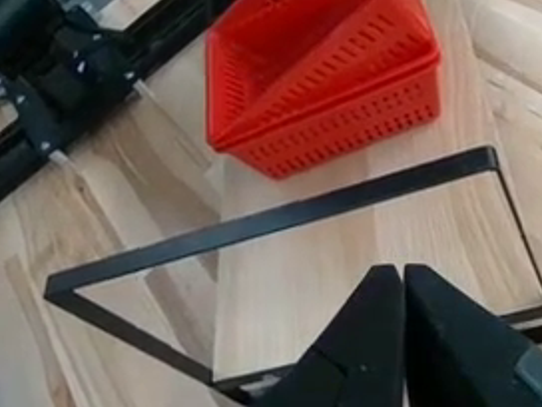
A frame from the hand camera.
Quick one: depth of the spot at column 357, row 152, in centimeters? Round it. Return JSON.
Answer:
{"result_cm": 44}
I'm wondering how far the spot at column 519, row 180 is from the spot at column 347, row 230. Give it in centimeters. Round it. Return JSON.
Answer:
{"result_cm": 12}
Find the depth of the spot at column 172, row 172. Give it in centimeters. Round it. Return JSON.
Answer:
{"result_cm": 59}
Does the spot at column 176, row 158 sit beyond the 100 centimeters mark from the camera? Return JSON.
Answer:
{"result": false}
